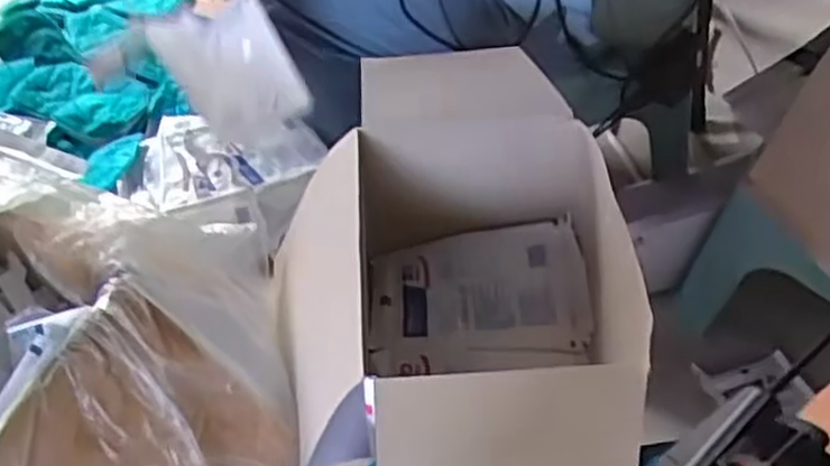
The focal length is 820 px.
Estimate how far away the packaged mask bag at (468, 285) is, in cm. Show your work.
Endpoints: (371, 285), (587, 285)
Actual span ≈ 20.8 cm
Span in pixels = 587 - 371 = 216 px
Depth = focal length * actual span / span in pixels = 820 * 20.8 / 216 = 79.0 cm
